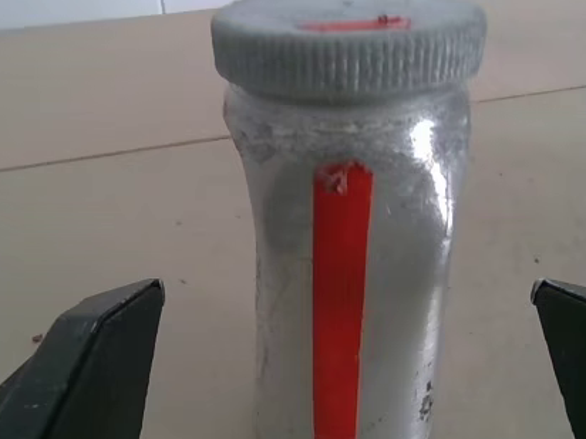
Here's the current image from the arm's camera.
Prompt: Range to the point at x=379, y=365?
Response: approx. 117 mm

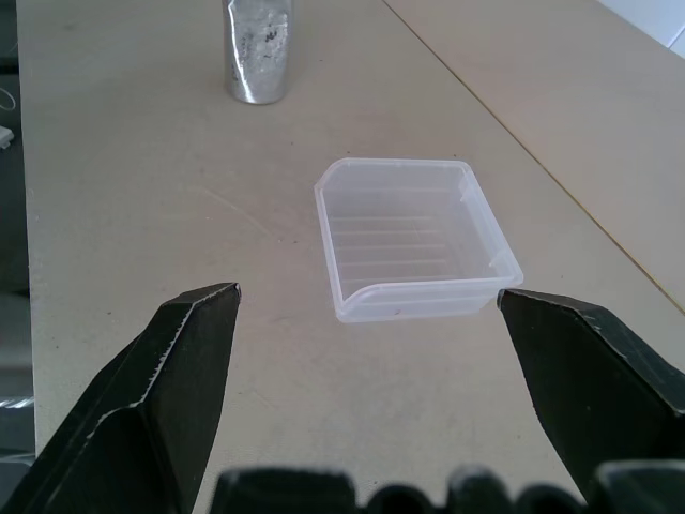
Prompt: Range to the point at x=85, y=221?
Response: approx. 256 mm

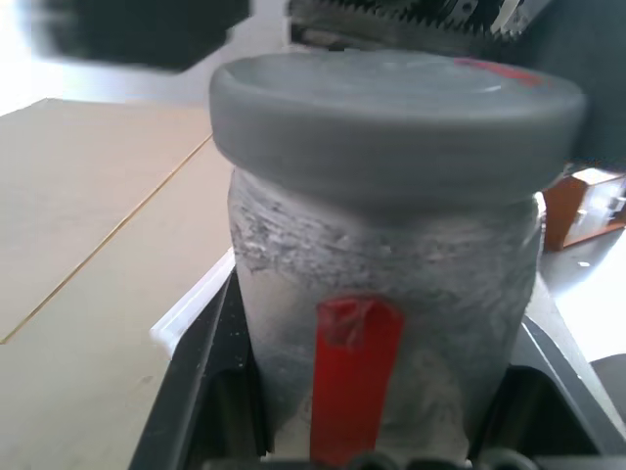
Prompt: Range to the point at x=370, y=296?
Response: approx. 55 mm

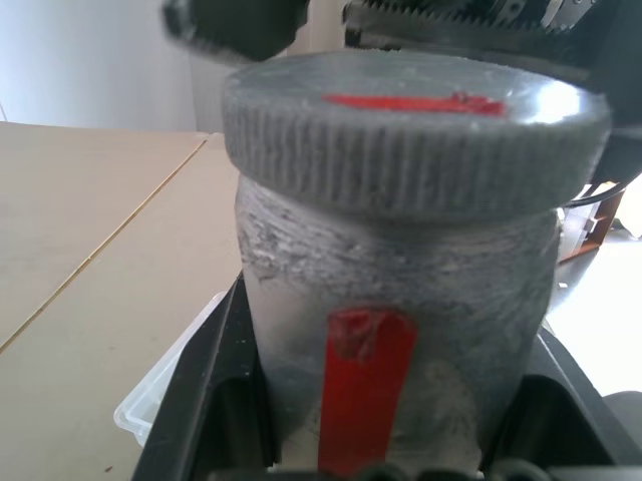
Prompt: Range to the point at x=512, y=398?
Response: approx. 62 mm

